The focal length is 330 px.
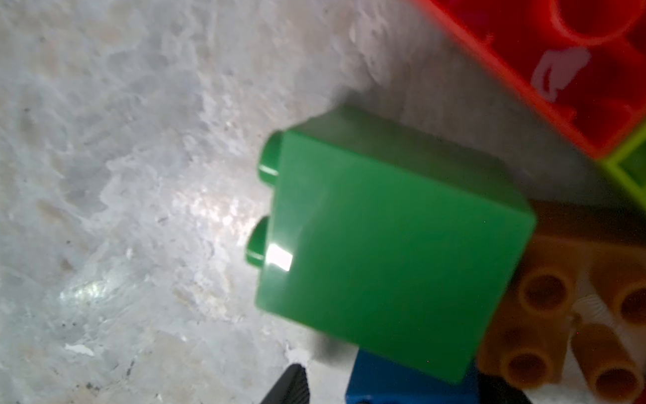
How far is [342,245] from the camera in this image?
5.4 centimetres

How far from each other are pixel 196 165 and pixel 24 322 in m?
0.092

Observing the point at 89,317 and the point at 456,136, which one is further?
the point at 89,317

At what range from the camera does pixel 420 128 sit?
7.4cm

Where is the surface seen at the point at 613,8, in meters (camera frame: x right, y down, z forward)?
(0.041, -0.026, 0.040)

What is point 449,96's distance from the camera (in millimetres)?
70

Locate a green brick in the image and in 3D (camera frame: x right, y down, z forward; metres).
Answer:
(392, 249), at (0.011, 0.007, 0.051)

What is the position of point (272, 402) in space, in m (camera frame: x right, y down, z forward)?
(-0.011, 0.043, 0.083)

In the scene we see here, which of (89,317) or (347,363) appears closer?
(347,363)

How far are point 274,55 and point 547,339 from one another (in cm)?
8.1

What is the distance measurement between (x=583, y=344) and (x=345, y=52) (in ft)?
0.244

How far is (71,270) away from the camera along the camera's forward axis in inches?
4.84

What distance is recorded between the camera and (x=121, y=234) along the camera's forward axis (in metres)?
0.112

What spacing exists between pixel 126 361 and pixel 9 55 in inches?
3.63

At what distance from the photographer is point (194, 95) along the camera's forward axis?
0.294 ft

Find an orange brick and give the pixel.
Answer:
[572,311]

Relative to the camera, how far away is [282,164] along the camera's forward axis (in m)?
0.053

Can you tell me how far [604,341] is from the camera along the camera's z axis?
5.5 cm

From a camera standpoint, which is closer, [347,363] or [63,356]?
[347,363]
